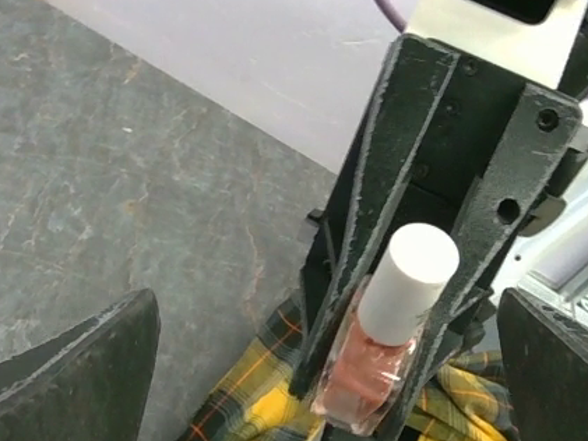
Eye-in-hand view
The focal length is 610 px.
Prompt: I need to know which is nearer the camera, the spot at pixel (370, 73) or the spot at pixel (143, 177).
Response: The spot at pixel (143, 177).

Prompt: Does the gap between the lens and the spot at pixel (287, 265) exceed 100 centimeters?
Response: No.

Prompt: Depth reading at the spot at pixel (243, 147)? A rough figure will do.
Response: 79 centimeters.

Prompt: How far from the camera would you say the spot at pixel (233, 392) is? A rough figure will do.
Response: 47 centimeters.

